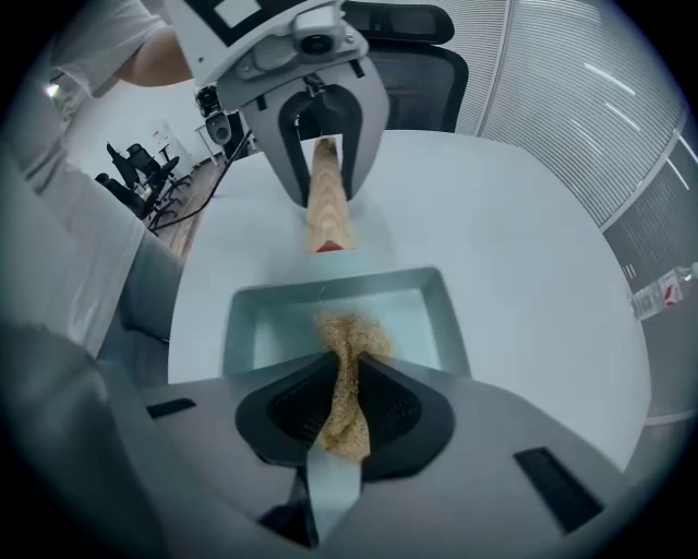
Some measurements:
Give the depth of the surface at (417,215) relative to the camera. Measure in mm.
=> Depth: 182 mm.
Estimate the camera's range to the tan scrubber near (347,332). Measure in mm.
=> It's 111 mm away.
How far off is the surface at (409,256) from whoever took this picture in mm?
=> Roughly 157 mm from the viewpoint.
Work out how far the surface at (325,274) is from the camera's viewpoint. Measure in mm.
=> The depth is 152 mm.
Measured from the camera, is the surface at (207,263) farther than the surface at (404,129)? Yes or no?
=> no
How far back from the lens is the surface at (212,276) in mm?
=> Close to 159 mm.
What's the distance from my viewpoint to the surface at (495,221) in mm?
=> Depth: 174 mm.
